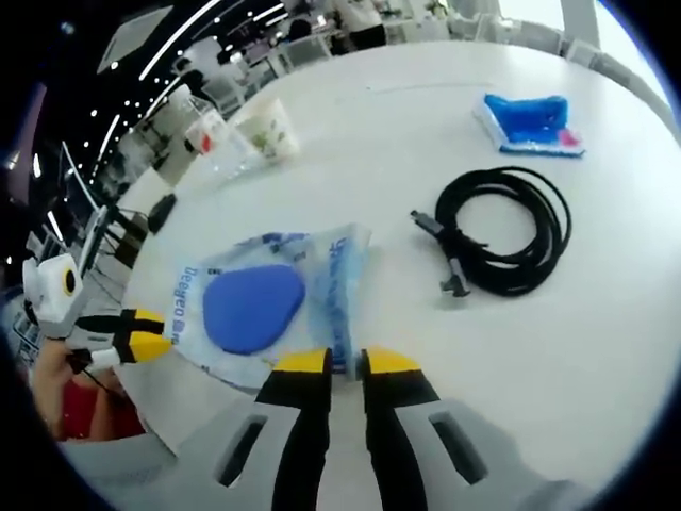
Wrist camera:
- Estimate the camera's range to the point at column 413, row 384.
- Roughly 7.3 centimetres
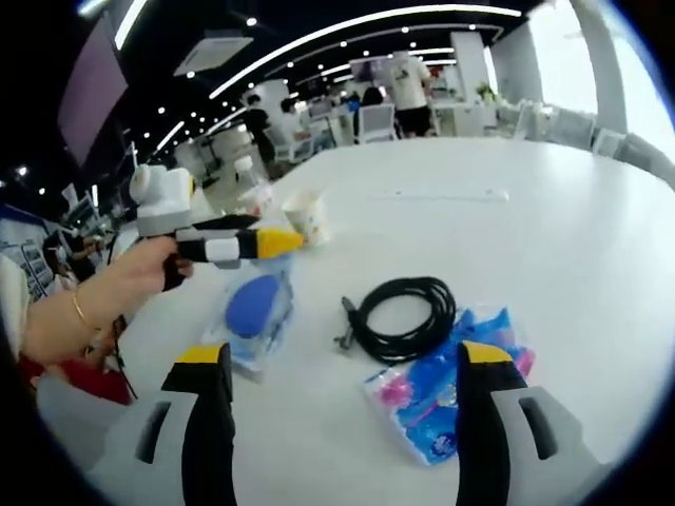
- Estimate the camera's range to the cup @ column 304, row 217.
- Roughly 33.8 centimetres
